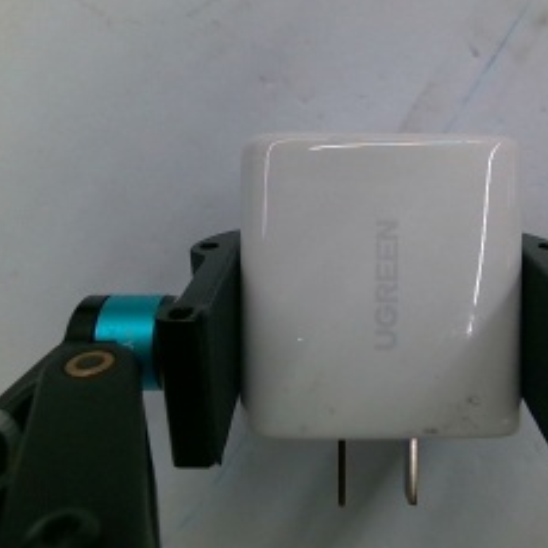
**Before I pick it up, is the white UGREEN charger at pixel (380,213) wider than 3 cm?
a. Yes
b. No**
a

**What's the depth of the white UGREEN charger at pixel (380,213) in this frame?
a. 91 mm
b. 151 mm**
a

